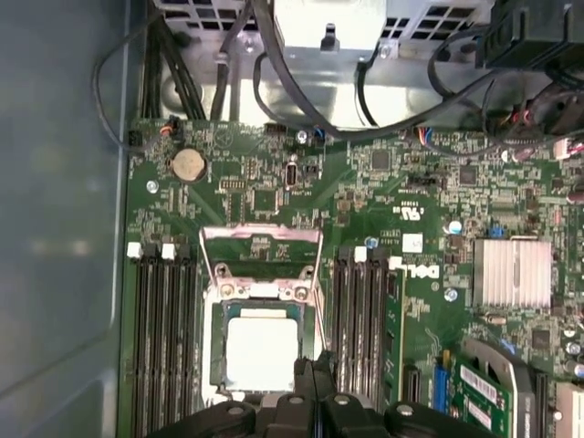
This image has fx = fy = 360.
What distance is the point at <177, 20> from the camera at? Give it in cm. Tell me briefly.
Answer: The camera is separated from the point at <177, 20> by 23.1 cm.
What distance is the point at <241, 172> from the camera at? Give it in cm. Tell me briefly.
Answer: The camera is separated from the point at <241, 172> by 23.5 cm.
What distance is the point at <86, 424> from the camera at? Give it in cm. Tell me briefly.
Answer: The camera is separated from the point at <86, 424> by 20.2 cm.
